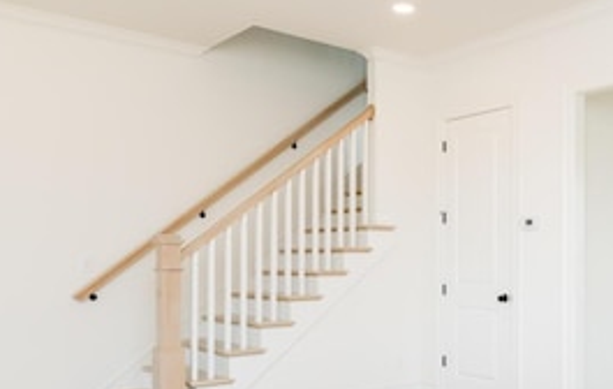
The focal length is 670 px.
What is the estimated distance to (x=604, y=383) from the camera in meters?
4.67

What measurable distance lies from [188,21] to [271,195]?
1356mm

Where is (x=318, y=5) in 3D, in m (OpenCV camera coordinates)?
(0.13, -1.26, 4.81)

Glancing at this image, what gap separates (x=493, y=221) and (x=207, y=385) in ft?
7.95

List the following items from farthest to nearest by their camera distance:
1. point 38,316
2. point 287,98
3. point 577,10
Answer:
1. point 287,98
2. point 38,316
3. point 577,10

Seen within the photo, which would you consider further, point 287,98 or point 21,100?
point 287,98

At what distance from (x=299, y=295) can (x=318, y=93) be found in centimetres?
219

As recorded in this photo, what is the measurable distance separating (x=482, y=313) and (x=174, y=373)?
7.54ft

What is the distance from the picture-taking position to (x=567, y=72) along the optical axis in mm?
4538

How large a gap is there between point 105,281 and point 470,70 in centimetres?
326

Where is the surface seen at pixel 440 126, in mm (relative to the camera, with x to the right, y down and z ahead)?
(1175, -592, 5784)

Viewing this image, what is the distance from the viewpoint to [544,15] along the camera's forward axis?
4.60 meters

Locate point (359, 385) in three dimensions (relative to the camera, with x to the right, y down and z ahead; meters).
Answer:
(0.43, 1.55, 5.35)

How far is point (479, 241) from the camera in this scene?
5.24m

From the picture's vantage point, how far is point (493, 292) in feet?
16.6

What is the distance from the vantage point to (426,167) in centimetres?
582

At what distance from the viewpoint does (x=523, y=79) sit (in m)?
4.92

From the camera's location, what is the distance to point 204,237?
197 inches

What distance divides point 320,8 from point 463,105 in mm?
1450

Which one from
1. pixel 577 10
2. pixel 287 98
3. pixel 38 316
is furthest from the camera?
pixel 287 98

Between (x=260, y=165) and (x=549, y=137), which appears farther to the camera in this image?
(x=260, y=165)

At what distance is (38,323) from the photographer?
17.4 ft

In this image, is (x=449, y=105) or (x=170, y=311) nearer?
(x=170, y=311)
